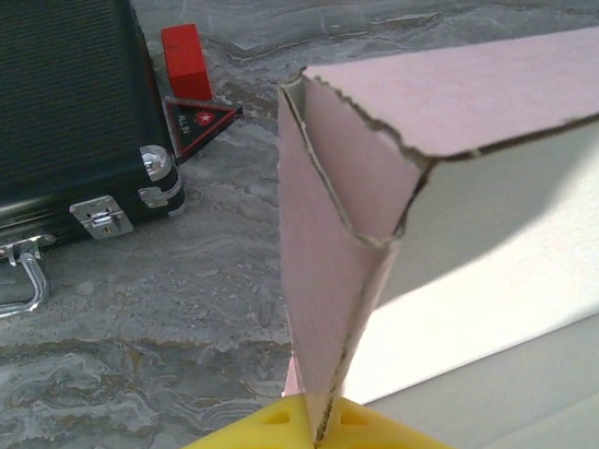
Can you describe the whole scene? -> A folded piece of pink cardboard with a pale inside fills much of the right side, with yellow gripper parts at the bottom edge. At the upper left, a black case with silver metal fittings sits on a grey marbled surface. Beside the case are a small red block and a black and red triangular item.
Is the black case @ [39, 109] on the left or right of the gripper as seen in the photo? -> left
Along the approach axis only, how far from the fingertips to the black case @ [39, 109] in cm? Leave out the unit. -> 21.3
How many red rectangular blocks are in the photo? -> There is one red rectangular block.
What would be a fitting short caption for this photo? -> Gripper's view over a marbled surface
